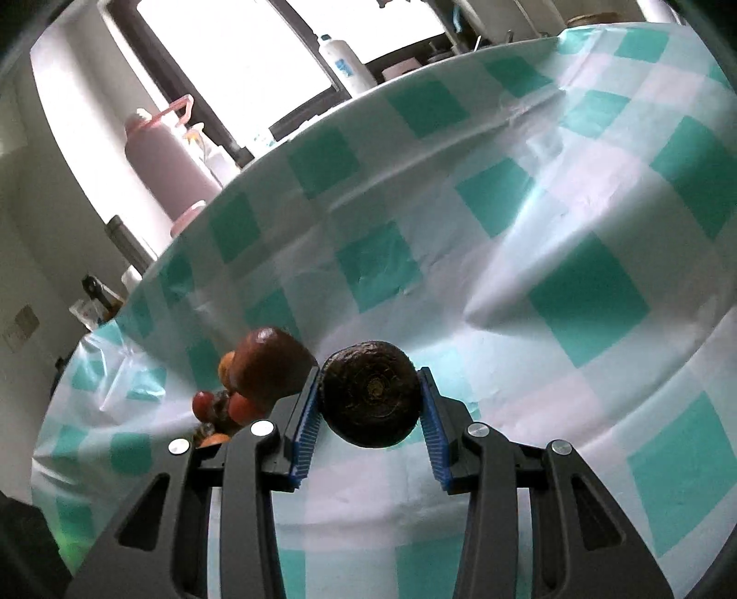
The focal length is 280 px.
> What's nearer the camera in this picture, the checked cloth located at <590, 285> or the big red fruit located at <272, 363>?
the checked cloth
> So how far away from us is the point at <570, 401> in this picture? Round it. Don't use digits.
four inches
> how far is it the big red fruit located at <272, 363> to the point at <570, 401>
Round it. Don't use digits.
seven inches
